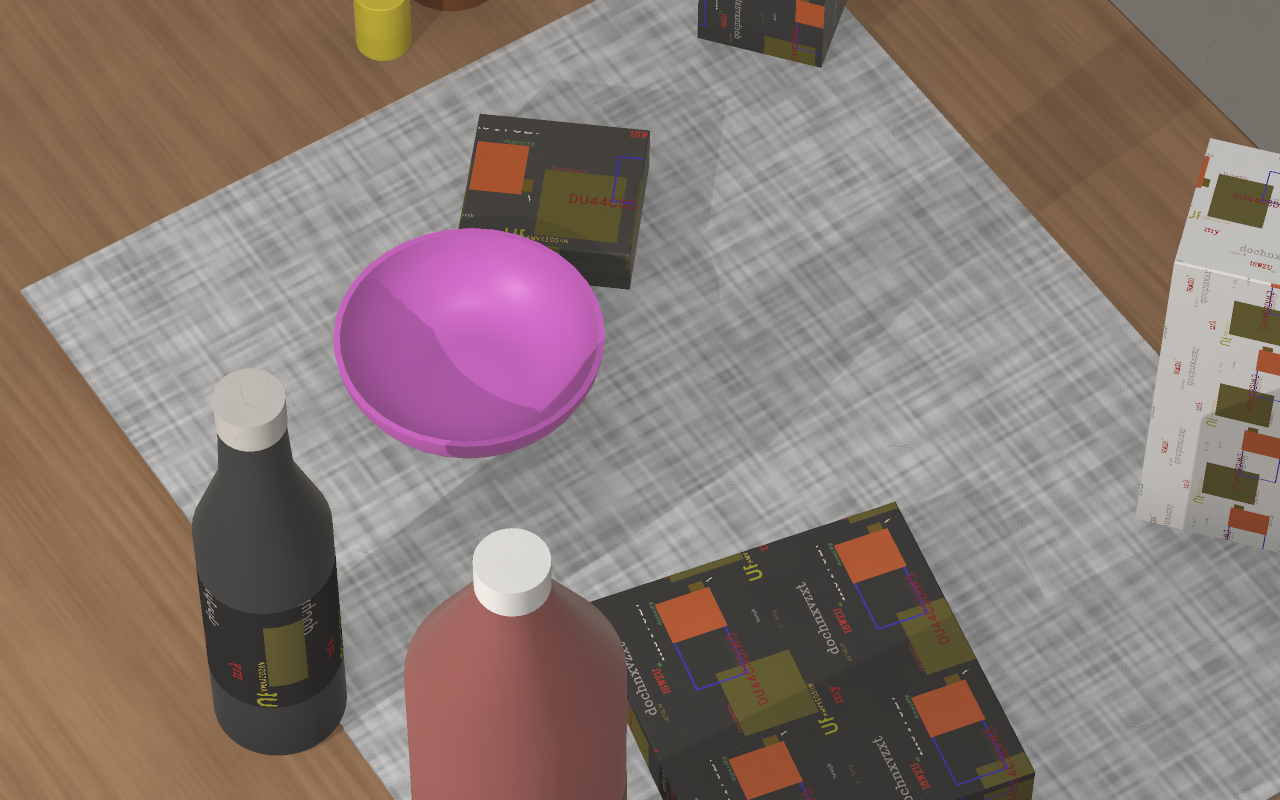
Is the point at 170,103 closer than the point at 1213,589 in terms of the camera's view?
No

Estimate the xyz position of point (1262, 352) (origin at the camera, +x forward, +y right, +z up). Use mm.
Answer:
(2129, 271, 21)

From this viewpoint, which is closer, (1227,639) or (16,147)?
(1227,639)

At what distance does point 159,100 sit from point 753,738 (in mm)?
479

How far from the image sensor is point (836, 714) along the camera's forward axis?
85.10 inches

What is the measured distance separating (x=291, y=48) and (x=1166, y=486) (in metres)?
0.50

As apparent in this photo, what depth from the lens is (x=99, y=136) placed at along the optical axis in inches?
93.99

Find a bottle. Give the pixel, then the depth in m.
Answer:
[267,579], 2.066 m

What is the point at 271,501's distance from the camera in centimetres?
204.4

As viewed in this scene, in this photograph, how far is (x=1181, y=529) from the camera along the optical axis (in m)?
2.25

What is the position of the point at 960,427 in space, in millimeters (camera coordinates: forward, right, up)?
(2285, 150, -13)

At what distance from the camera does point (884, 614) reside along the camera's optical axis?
2192 mm

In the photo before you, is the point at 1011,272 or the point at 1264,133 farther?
the point at 1264,133

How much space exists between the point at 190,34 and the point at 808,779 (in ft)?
1.76

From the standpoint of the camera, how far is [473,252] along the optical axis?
2309 millimetres

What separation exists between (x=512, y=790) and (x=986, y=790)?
0.988 ft

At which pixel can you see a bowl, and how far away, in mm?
[469,342], 2308 mm

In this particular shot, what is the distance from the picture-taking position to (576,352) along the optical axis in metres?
2.29

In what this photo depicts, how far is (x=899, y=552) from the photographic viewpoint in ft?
7.26
